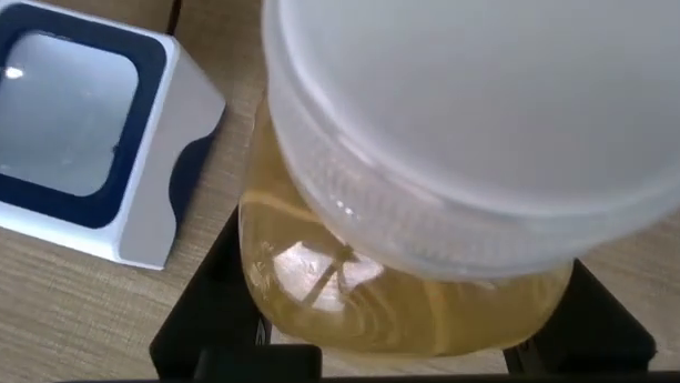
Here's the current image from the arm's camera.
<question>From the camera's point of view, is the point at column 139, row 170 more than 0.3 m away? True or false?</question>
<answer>False.</answer>
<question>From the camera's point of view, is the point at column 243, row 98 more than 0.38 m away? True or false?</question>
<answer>False.</answer>
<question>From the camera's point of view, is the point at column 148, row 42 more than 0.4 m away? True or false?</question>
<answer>False.</answer>
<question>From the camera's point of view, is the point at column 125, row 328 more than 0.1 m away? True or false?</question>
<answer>True.</answer>
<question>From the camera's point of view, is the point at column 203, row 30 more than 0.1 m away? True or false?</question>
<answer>True.</answer>
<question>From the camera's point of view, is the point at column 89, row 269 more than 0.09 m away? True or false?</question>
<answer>True.</answer>
